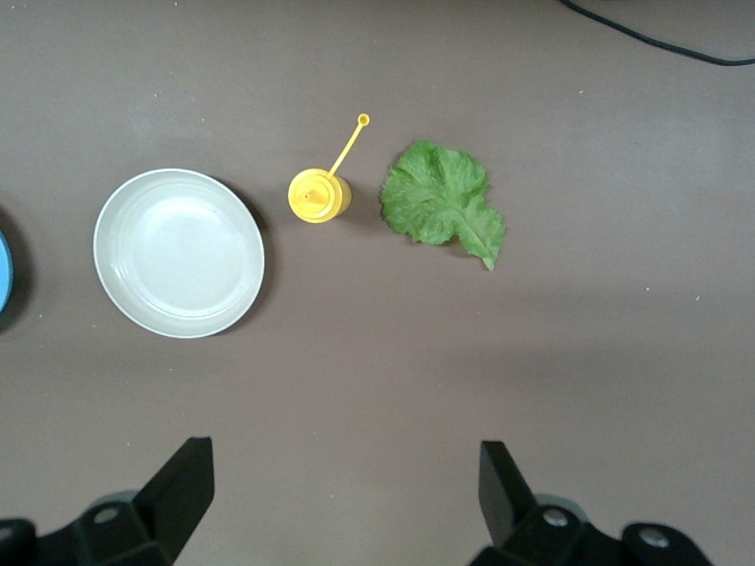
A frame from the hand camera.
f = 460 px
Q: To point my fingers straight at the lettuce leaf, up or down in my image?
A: up
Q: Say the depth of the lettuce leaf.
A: 522mm
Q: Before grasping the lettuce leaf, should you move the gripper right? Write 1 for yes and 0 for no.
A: 1
